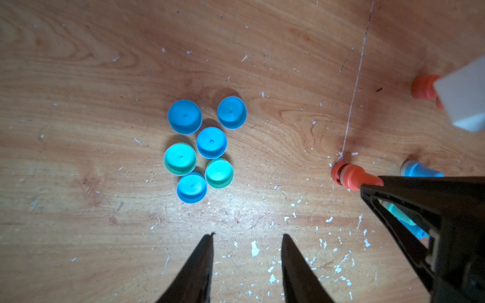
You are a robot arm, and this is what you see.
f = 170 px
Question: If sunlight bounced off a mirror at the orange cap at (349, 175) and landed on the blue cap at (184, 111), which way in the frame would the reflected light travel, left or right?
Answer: left

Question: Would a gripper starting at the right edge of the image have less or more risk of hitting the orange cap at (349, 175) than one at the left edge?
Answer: more

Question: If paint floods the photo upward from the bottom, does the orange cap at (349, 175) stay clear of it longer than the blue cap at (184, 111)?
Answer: no

